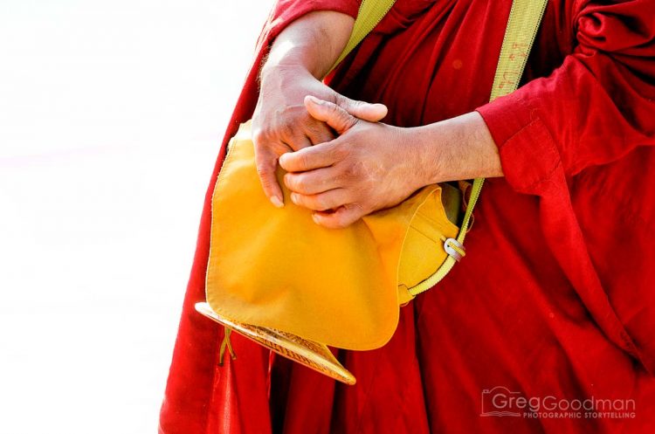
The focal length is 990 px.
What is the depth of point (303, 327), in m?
1.039
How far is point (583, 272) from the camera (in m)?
1.066
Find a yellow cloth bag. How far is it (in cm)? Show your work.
Pixel: (318, 258)
Opposite edges: (211, 243), (433, 272)
Span in pixels = √((433 − 211)² + (272 − 243)²) = 224 px
Physical span ≈ 23.8 cm
Depth = focal length × physical span / span in pixels = 990 × 23.8 / 224 = 105.2 cm
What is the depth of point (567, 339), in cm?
109.3
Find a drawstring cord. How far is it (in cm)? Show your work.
Pixel: (226, 345)
Opposite edges: (222, 365), (229, 327)
Span in pixels = √((229 − 222)² + (365 − 327)²) = 39 px
Physical span ≈ 4.5 cm
Depth = focal length × physical span / span in pixels = 990 × 4.5 / 39 = 114.2 cm
